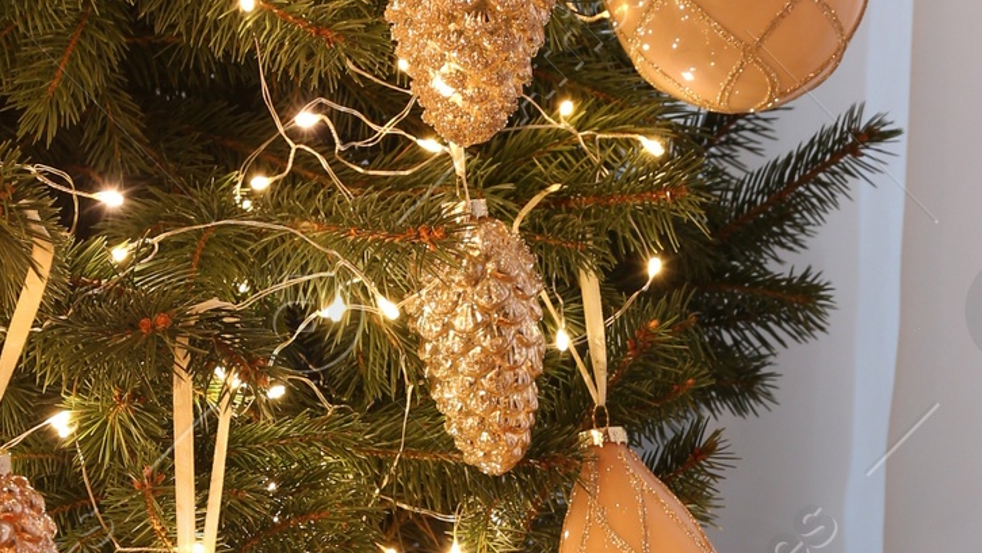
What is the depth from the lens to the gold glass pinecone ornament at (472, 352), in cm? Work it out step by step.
Edge pixels: (470, 202), (496, 473)
Physical span parallel to the image plane ≈ 10.4 cm
Span in pixels = √((496 − 470)² + (473 − 202)²) = 272 px
Focal length ≈ 2790 px
Depth = focal length × physical span ÷ span in pixels = 2790 × 10.4 ÷ 272 = 106.7 cm
